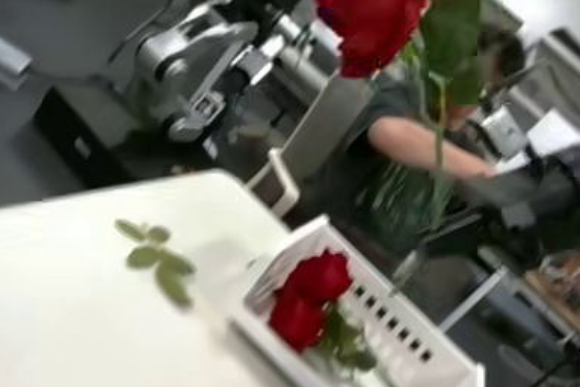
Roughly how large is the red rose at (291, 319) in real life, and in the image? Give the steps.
Physical span ≈ 7.2 cm
Edges: (273, 307), (319, 337)
Span in the image = √((319 − 273)² + (337 − 307)²) = 55 px
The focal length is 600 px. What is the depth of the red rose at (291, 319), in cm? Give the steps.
Distance = focal length × physical span ÷ span in the image = 600 × 7.2 ÷ 55 = 78.5 cm
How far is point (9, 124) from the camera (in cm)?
221.7
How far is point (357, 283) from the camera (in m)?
0.981
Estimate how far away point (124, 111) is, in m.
2.519
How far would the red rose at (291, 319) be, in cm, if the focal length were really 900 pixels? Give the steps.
Distance = focal length × physical span ÷ span in the image = 900 × 7.2 ÷ 55 = 117.8 cm
